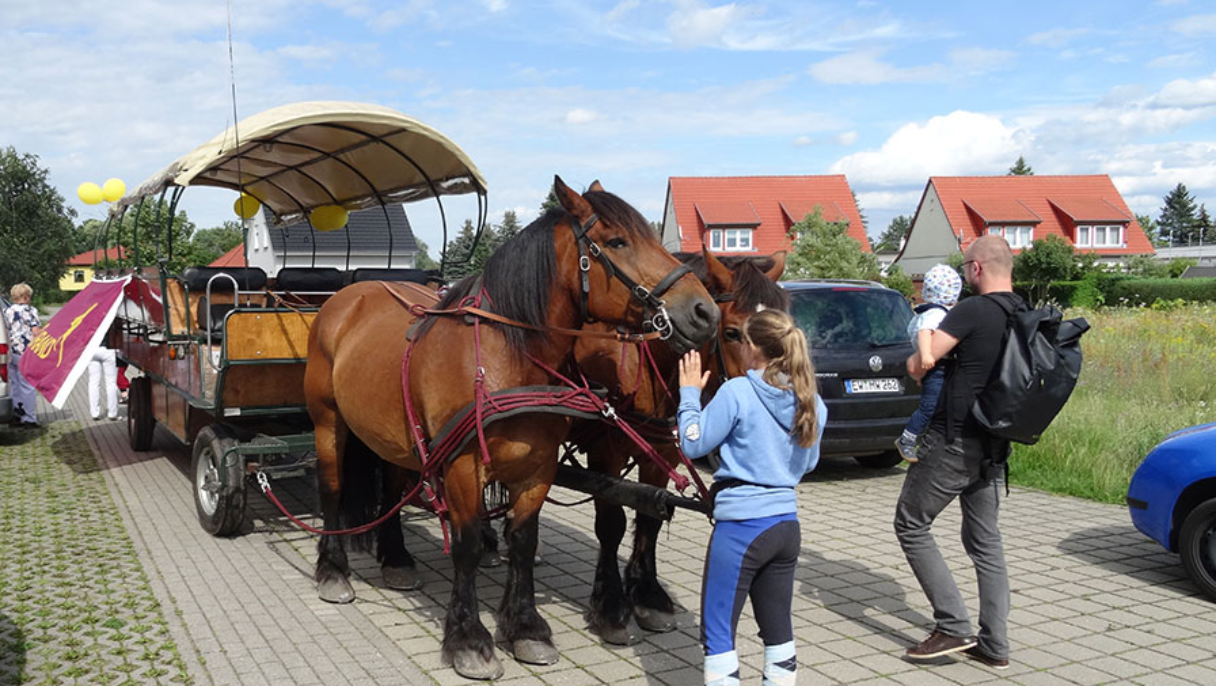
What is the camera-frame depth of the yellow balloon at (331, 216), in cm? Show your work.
Edge pixels: (308, 218), (349, 216)
Real span across the view ≈ 37.8 cm
Span in pixels = √((349 - 308)² + (218 - 216)²) = 41 px
Focal length ≈ 930 px
Depth = focal length × real span / span in pixels = 930 × 37.8 / 41 = 857.4 cm
